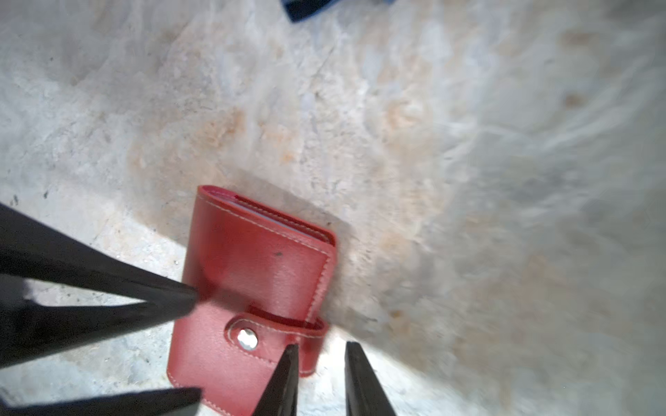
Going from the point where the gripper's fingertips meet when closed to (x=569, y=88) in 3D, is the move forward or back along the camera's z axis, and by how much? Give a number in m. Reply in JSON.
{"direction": "back", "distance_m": 0.017}

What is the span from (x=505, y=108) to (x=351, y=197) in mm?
64

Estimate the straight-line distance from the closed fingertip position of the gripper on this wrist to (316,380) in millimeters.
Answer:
39

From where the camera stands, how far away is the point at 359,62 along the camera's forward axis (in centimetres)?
9.8

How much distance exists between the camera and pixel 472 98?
0.283 ft

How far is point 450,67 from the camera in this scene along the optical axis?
87 millimetres

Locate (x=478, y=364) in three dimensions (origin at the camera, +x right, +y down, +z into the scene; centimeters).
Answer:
(6.5, 5.4, 9.6)

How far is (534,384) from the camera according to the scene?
9.0 cm

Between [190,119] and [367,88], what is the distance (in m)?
0.098

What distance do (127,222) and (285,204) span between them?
121 millimetres

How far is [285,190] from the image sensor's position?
116mm

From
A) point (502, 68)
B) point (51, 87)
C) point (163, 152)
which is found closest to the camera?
point (502, 68)

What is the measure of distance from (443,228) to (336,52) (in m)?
0.083

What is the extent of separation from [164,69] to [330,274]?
0.466 feet

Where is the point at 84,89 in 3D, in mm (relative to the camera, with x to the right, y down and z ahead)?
(-158, -86, 157)

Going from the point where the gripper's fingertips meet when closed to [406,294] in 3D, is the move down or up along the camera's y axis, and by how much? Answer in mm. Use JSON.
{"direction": "up", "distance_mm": 22}

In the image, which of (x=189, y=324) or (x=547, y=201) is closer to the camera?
(x=547, y=201)

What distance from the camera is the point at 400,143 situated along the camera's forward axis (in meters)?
0.096

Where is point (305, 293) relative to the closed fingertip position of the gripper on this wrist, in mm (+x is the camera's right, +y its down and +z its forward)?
(-6, -23, 6)

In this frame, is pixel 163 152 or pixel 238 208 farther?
pixel 163 152

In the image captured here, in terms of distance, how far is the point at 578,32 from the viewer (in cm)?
7.5

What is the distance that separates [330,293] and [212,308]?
0.057 meters

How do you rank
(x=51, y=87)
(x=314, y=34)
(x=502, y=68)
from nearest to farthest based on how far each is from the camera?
1. (x=502, y=68)
2. (x=314, y=34)
3. (x=51, y=87)

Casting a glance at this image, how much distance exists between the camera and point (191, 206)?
13.8 centimetres

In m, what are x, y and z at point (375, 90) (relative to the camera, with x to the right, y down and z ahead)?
(0.022, -0.052, 0.097)

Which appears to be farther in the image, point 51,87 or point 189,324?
point 51,87

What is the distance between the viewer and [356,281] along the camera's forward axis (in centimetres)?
10.9
